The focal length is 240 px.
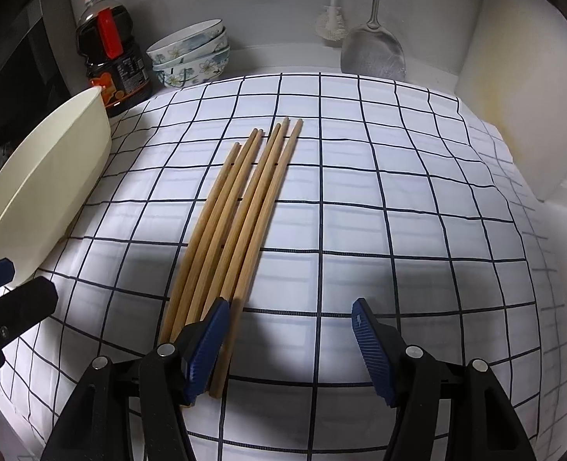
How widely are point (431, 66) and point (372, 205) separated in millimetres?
371

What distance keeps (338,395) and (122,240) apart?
185 millimetres

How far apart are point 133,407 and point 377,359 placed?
0.139 meters

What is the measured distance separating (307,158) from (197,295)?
13.6 centimetres

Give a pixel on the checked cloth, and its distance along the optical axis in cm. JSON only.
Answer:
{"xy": [406, 216], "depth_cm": 15.9}

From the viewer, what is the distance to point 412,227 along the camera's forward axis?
0.154 m

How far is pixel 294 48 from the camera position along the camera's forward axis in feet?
1.032

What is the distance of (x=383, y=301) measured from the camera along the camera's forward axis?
0.127m

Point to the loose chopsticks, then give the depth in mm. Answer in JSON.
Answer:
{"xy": [234, 224], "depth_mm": 158}

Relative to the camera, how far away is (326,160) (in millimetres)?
192

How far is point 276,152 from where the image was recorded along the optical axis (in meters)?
0.196

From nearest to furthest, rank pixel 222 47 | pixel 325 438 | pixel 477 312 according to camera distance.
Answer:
1. pixel 325 438
2. pixel 477 312
3. pixel 222 47

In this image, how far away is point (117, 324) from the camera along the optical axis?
0.401ft

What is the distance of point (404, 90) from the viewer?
0.773 ft

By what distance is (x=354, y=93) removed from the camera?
0.242m

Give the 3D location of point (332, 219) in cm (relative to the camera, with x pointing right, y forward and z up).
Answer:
(3.3, 16.0, 0.8)

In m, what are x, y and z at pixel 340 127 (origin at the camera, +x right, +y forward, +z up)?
(0.056, 0.219, 0.104)

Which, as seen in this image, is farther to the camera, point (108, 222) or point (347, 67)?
point (347, 67)

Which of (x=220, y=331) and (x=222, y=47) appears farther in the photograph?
(x=222, y=47)
